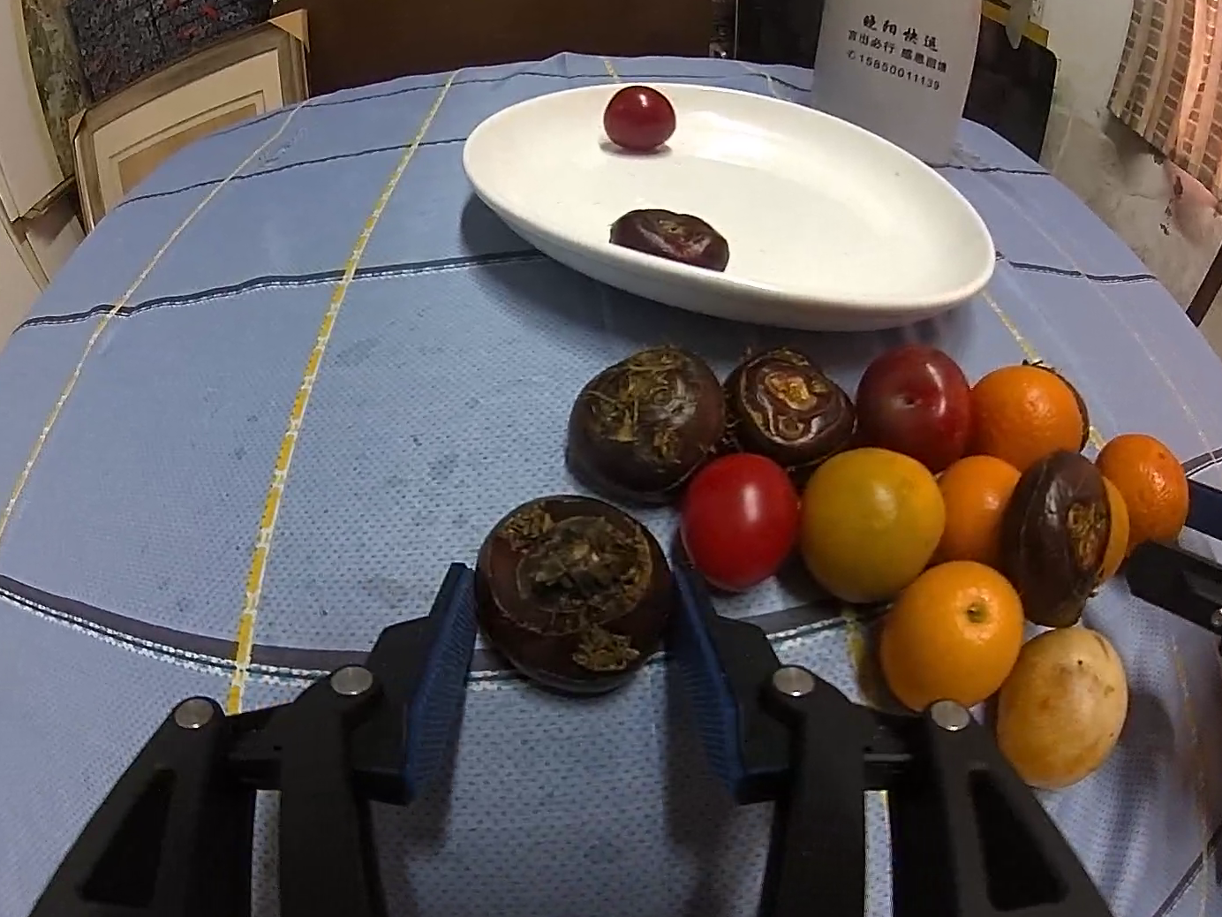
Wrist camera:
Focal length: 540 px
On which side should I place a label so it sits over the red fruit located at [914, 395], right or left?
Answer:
right
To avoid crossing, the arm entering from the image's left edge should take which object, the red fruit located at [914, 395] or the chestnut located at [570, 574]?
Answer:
the chestnut
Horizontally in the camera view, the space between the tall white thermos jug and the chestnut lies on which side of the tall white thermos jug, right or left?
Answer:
left
